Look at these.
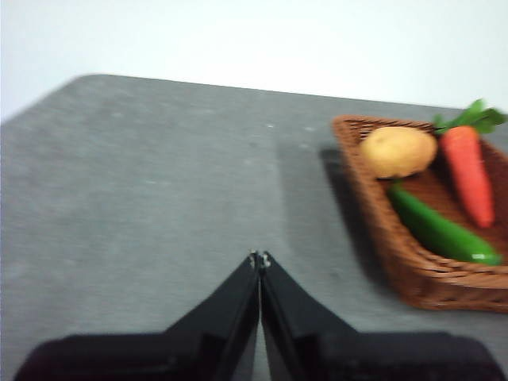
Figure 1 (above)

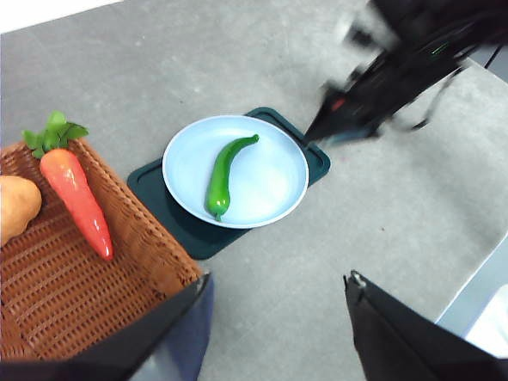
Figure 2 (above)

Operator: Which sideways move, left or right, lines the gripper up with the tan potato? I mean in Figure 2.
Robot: left
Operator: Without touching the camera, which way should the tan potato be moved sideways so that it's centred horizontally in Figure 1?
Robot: left
